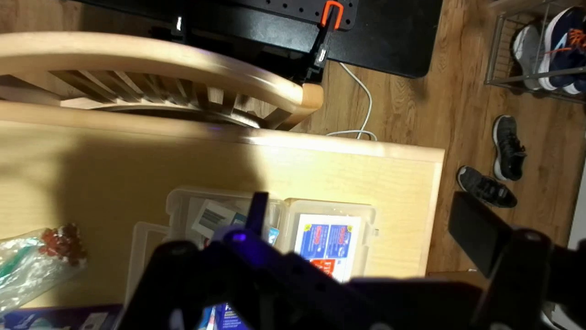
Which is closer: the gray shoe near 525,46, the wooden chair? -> the wooden chair
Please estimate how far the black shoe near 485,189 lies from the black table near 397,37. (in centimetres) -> 124.3 centimeters
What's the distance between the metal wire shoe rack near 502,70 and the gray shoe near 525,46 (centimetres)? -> 12.9 centimeters
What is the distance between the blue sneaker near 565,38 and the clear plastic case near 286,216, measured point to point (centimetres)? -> 144.9 centimeters
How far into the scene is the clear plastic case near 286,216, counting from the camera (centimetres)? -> 51.0 centimeters
